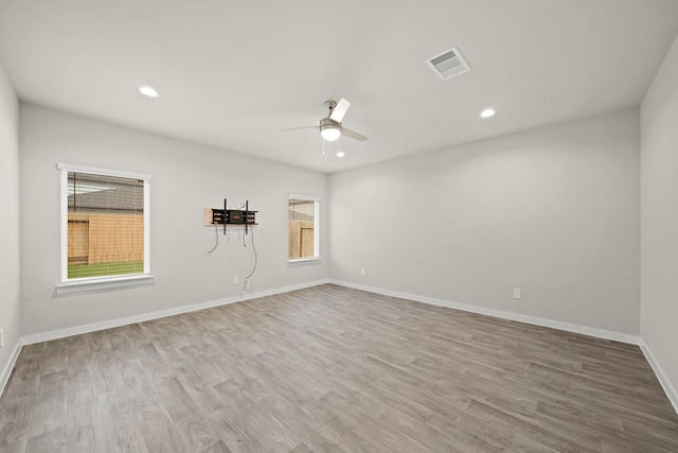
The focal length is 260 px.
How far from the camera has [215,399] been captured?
1.99 metres

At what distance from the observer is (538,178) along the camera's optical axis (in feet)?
11.7

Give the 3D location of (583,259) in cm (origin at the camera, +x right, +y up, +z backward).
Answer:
(301, -41, -326)

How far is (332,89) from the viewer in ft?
8.48

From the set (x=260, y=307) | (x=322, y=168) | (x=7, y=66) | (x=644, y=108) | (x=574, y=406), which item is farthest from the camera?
(x=322, y=168)

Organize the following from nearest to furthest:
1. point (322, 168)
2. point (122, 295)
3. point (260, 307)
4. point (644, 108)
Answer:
point (644, 108)
point (122, 295)
point (260, 307)
point (322, 168)

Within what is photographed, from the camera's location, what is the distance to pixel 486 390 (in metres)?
2.10

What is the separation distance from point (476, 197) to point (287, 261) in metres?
3.65

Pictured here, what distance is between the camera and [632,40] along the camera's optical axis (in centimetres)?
193

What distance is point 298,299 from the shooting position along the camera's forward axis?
478 cm

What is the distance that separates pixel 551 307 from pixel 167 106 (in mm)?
5299

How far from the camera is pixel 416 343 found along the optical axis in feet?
9.83

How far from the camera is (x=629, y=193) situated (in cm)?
299

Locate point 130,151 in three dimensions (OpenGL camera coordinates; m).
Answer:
(-2.83, 1.02, -3.59)

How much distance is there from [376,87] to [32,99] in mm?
3650

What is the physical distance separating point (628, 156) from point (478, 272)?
2168mm

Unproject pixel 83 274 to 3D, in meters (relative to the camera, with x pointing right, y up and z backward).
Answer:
(-3.19, -0.59, -3.30)

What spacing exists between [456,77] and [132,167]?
4090 mm

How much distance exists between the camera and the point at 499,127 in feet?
11.7

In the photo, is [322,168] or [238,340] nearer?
[238,340]

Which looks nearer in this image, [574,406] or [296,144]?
[574,406]

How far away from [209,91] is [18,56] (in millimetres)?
1381

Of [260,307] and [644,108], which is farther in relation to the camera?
[260,307]
